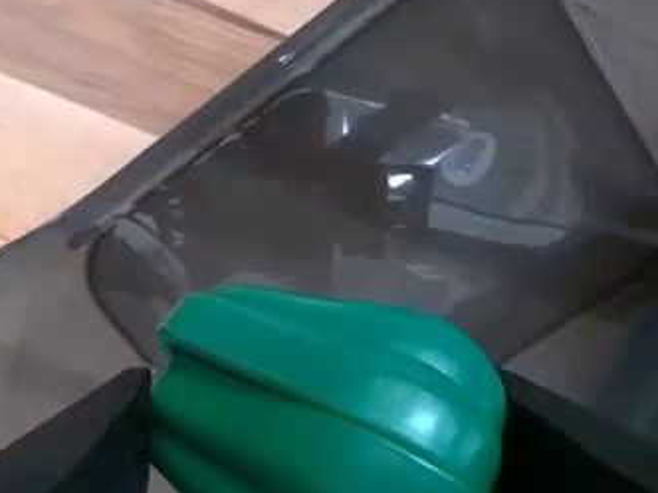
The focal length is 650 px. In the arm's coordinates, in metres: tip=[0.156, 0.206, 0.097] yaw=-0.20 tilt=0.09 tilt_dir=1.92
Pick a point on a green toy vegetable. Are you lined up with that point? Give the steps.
Green toy vegetable: pixel (329, 430)
Going straight down, the gripper lands at: (322, 393)
Gap right in the image ≈ 0.000 m
Gap up in the image ≈ 0.007 m (measured in the arm's xy plane; from this camera angle, the point appears below the landing spot)
Image right, in the arm's axes = (cos(yaw), sin(yaw)) = (cos(-0.20), sin(-0.20)) = (0.980, -0.199)
Image up, in the arm's axes = (-sin(yaw), cos(yaw)) = (0.199, 0.980)
Move = gap right × image right + gap up × image up = 0.000 × (0.980, -0.199) + 0.007 × (0.199, 0.980) = (0.001, 0.007) m
New position = tip + move = (0.156, 0.206) + (0.001, 0.007) = (0.157, 0.213) m
Distance to move = √(0.001² + 0.007²) = 0.007 m
Lined up (within 0.02 m)? 0.007 < 0.02, so yes
